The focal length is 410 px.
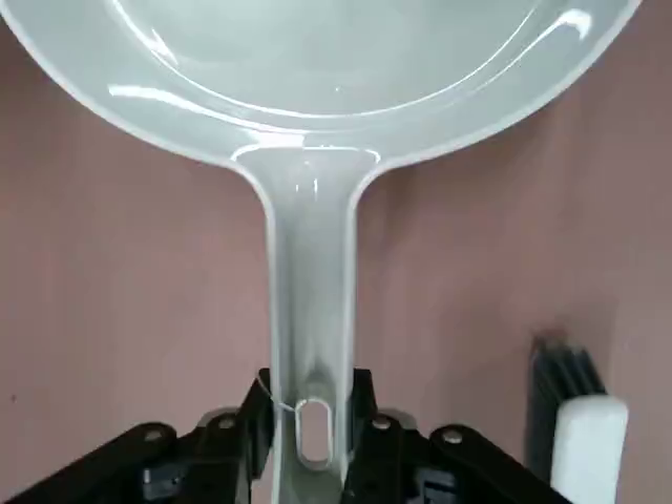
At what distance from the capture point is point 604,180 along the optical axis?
23.7 centimetres

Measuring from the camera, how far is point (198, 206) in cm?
25.4

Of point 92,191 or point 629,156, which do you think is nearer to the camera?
point 629,156

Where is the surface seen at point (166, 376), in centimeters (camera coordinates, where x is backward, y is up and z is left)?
(-30.0, -8.8, 12.7)

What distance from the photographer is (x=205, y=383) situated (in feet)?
0.99

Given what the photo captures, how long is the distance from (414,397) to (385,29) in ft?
0.78

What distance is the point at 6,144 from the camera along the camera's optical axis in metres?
0.24

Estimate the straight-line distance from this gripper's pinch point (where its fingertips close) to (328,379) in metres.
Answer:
0.01

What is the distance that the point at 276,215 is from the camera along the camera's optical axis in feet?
0.46

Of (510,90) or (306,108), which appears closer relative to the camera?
(510,90)

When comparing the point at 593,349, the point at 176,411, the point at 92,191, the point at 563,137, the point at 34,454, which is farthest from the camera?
the point at 34,454

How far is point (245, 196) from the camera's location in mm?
250

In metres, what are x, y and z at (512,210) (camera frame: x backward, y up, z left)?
(-0.246, 0.029, -0.106)

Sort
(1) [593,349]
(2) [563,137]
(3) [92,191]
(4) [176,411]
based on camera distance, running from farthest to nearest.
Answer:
(4) [176,411], (1) [593,349], (3) [92,191], (2) [563,137]

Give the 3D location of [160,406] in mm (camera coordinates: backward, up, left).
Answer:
(-310, -114, 136)

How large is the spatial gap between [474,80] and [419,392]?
8.47 inches

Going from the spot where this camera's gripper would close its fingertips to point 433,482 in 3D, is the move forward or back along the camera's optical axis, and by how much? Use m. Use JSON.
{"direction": "back", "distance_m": 0.058}

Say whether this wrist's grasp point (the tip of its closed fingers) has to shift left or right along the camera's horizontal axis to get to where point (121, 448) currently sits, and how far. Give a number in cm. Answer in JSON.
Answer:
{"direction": "left", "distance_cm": 4.4}

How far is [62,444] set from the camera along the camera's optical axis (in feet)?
1.08

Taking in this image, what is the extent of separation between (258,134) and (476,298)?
179 millimetres

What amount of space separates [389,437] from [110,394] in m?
0.28

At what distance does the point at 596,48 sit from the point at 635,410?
27.8 centimetres

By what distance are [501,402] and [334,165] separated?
234 mm

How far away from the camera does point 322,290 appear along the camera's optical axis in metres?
0.14

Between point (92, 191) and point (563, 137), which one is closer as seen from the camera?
point (563, 137)

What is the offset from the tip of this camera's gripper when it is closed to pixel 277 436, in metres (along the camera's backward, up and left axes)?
(0.017, -0.011, 0.012)

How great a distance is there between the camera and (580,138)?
230 millimetres
